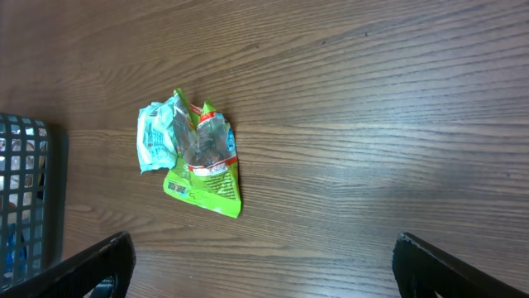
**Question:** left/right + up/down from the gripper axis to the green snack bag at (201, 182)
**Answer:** 3.5 inches to the left, 5.2 inches down

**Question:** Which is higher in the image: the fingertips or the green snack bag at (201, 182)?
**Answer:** the green snack bag at (201, 182)

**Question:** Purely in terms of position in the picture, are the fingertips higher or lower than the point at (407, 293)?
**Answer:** higher

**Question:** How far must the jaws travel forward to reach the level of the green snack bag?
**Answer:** approximately 10.1 inches

